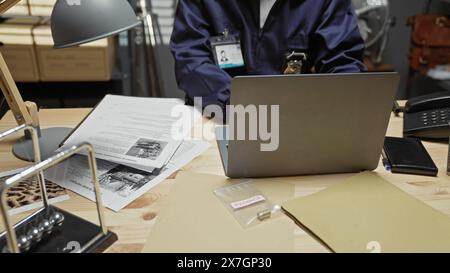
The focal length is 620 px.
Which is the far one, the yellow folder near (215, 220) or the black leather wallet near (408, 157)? The black leather wallet.
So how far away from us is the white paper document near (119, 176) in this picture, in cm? 115.7 centimeters.
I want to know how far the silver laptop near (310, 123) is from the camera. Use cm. 109.7 centimeters.
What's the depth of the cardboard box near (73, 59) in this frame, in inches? 93.4 inches.
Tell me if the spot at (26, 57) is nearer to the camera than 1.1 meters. No.
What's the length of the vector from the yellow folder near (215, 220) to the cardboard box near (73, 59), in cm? 151.0 centimeters.
